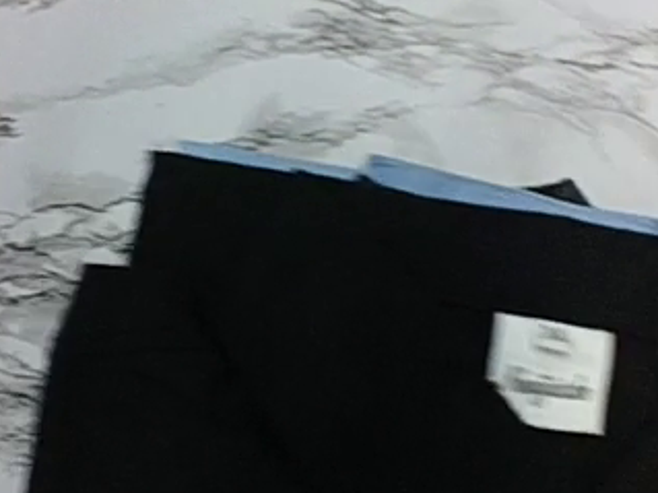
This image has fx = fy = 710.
From the camera's point of view, is the surface at 650,289 more than 4 in away?
yes
From the camera's point of view, is the surface at 347,71 more than 10 in away?
yes
From the camera's point of view, is the surface at 19,395 more than 29 in away?
no
From the camera's point of view, is the surface at 34,21 more than 33 in away?
no
